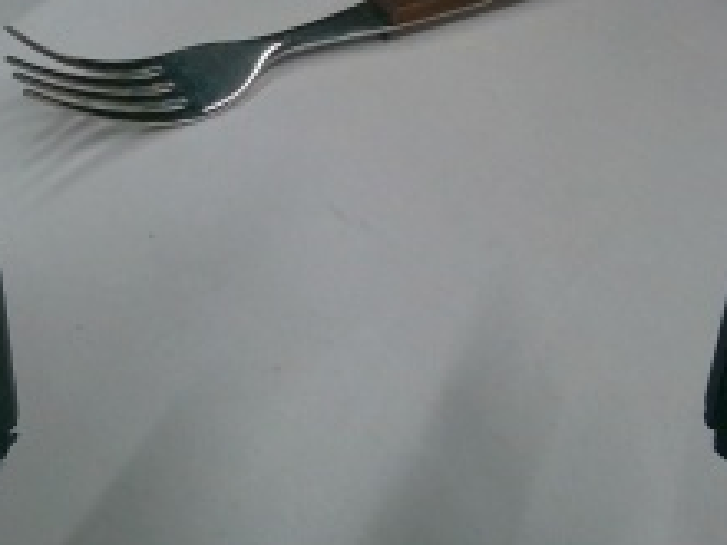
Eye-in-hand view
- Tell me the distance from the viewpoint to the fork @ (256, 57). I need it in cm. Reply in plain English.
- Looks like 18 cm.
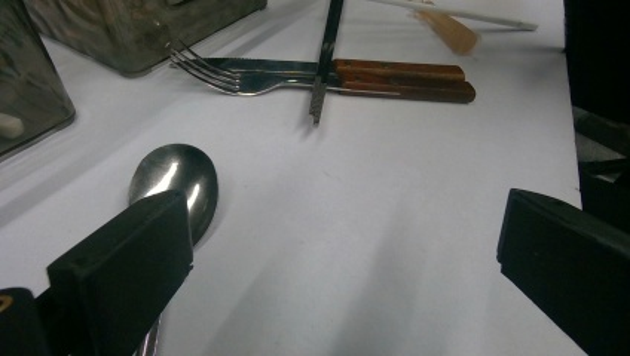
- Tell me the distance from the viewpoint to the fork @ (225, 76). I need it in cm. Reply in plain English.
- Looks like 20 cm.
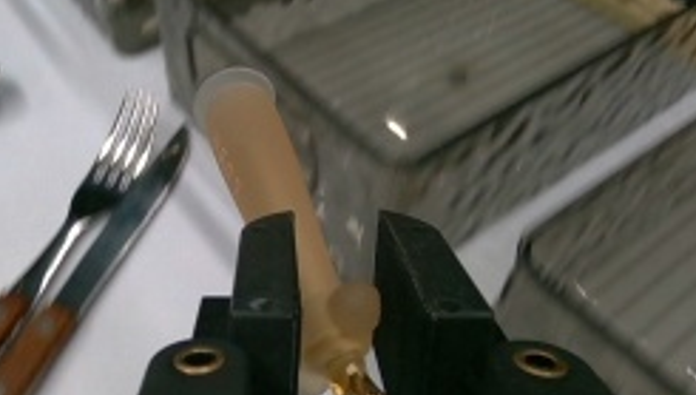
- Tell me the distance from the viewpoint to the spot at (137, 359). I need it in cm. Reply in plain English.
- Looks like 21 cm.
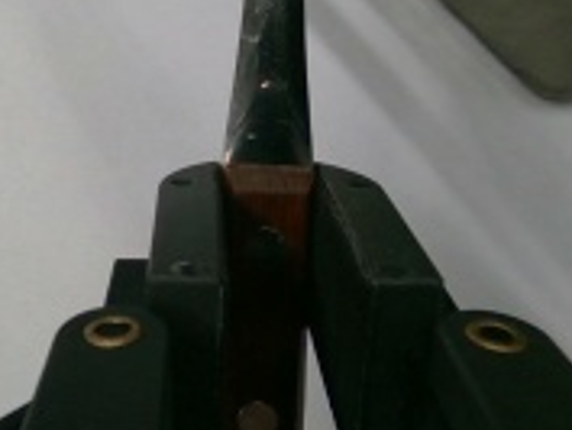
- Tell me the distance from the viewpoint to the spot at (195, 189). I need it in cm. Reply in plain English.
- Looks like 9 cm.
